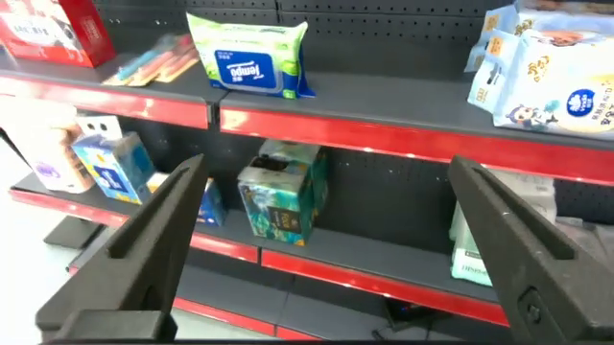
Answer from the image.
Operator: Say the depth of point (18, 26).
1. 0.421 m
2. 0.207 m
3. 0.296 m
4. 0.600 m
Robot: 4
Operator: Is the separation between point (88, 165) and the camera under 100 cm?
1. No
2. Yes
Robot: 2
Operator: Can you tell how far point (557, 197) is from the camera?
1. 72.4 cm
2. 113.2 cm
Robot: 1
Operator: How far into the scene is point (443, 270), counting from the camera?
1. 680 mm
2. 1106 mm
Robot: 1
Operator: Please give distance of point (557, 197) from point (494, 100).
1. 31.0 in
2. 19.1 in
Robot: 2
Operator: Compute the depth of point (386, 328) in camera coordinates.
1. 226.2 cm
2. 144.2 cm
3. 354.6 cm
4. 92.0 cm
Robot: 4
